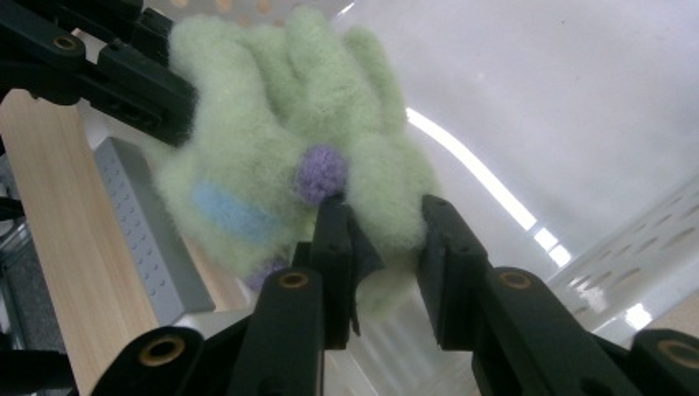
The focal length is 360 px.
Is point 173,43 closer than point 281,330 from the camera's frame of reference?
No

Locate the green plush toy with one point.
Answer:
(289, 139)

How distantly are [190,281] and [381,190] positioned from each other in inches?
2.61

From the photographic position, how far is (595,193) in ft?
0.500

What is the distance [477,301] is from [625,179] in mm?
123

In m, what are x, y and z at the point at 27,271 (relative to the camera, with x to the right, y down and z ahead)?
(-1.039, 0.238, 1.150)

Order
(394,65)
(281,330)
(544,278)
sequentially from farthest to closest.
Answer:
(394,65) > (544,278) > (281,330)

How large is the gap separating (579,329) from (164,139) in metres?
0.108

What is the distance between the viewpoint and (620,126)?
15.6 centimetres

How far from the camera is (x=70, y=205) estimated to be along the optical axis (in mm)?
252

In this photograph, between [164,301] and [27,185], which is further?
[27,185]

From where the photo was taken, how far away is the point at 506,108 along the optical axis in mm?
174

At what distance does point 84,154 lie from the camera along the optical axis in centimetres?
26.1

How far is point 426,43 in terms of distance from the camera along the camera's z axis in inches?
7.81

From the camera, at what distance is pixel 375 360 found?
0.161 metres

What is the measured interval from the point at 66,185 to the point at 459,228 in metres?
0.291

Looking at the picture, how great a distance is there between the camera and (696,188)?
5.14 inches

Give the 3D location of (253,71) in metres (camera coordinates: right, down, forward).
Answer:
(-0.025, -0.033, 0.094)
